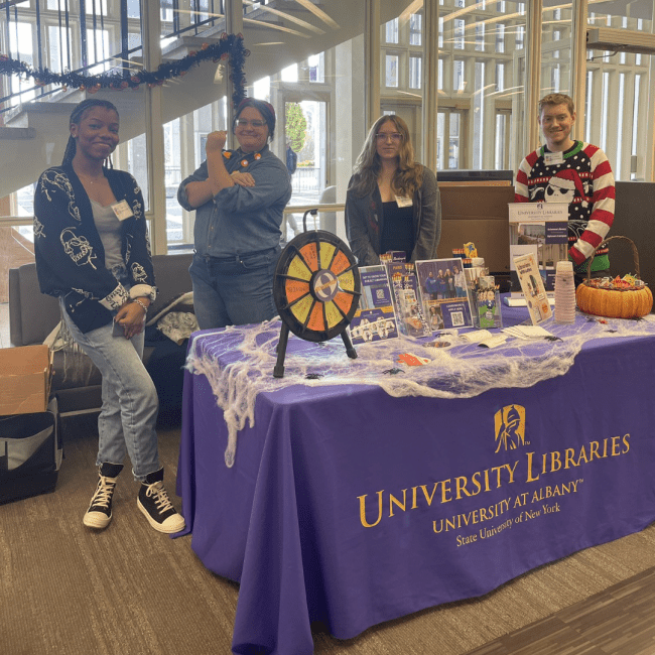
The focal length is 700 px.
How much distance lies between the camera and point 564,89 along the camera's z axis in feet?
21.5

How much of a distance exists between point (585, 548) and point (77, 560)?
67.9 inches

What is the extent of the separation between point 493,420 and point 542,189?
1447mm

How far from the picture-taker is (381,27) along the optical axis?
18.1ft

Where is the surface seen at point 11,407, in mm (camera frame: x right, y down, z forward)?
(-1322, 335, 2920)

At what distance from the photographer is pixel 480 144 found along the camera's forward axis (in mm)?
6207

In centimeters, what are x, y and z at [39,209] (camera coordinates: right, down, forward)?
(-100, -41, 243)

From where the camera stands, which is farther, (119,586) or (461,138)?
(461,138)

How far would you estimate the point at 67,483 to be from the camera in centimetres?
307

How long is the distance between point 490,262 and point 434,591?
134 cm

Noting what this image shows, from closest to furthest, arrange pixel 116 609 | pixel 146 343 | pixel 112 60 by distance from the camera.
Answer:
pixel 116 609, pixel 146 343, pixel 112 60

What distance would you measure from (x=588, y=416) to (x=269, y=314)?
1272 millimetres

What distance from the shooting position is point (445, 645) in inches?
73.5

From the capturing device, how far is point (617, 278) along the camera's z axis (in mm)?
2639

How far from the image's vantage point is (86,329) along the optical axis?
249cm

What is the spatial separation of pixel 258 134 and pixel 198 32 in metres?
2.65

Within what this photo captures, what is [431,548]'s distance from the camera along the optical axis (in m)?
1.99

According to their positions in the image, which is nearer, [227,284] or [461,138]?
[227,284]

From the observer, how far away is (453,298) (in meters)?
2.42

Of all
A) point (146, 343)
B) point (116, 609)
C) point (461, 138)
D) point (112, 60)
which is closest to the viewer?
point (116, 609)

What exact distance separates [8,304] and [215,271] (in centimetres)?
181

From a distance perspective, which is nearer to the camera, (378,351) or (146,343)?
(378,351)

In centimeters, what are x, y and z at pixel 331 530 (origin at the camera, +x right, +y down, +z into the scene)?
(1, 52, 178)
